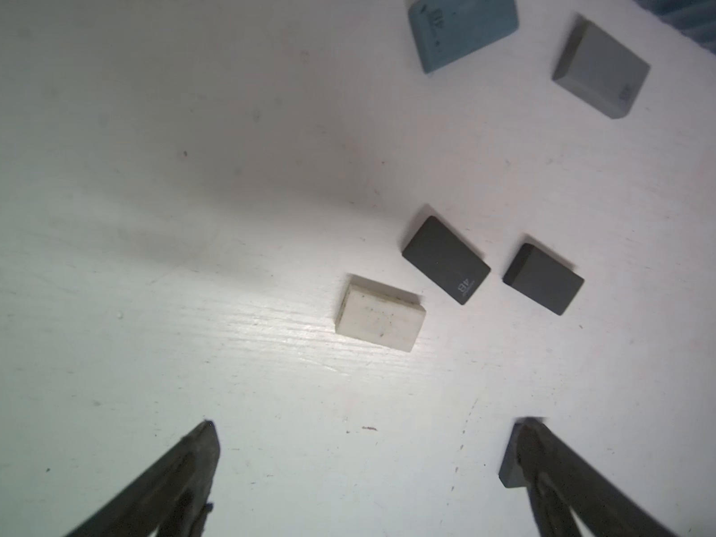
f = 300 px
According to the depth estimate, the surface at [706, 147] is 17.3 centimeters from the camera.
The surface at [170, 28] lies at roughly 12.0 centimeters from the camera.
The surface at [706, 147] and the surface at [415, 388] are 22.4 centimeters apart.
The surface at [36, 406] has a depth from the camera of 15.2 centimeters.
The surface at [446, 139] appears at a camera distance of 14.8 centimeters.
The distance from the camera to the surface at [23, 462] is 15.9 centimeters.
